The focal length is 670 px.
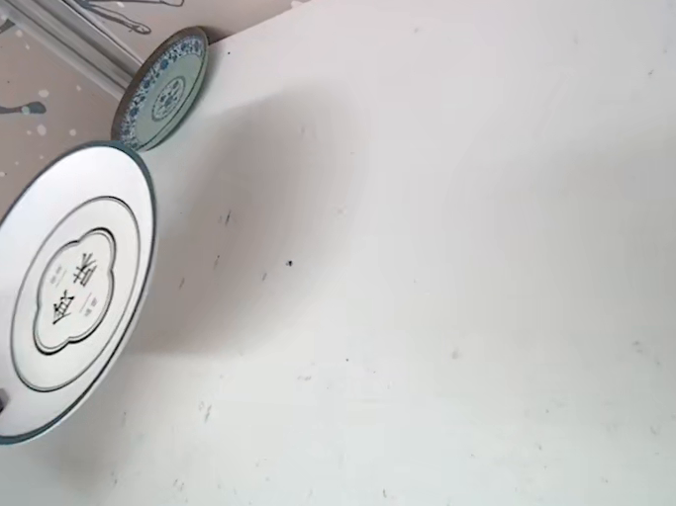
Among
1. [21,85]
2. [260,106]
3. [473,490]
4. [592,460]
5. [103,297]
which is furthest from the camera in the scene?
[21,85]

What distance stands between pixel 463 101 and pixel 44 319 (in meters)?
0.291

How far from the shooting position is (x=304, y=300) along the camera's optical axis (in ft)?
1.440

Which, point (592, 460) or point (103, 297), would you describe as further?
point (103, 297)

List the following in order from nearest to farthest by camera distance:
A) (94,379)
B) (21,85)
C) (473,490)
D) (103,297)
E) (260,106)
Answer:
(473,490), (94,379), (103,297), (260,106), (21,85)

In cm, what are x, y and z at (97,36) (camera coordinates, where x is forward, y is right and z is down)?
(75.9, -27.7, -23.6)

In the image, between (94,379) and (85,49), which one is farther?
(85,49)

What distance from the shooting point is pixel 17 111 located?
719 millimetres

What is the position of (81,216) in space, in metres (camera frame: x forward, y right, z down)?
(0.420, -0.161, -0.022)

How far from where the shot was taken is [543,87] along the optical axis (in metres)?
0.384

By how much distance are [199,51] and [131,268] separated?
0.371m

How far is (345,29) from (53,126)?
0.386 metres

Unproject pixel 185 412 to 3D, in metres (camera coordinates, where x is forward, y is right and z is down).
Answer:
(0.468, -0.105, 0.103)

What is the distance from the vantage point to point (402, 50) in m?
0.485

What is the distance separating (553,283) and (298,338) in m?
0.168

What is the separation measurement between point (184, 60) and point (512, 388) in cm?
51.4

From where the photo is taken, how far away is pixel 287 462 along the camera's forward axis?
1.282 ft

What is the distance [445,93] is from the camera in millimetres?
435

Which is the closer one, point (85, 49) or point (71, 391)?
point (71, 391)

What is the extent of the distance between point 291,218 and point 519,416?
0.230 metres

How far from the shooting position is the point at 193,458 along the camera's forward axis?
443mm

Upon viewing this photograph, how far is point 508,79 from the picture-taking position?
15.93 inches

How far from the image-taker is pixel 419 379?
356mm
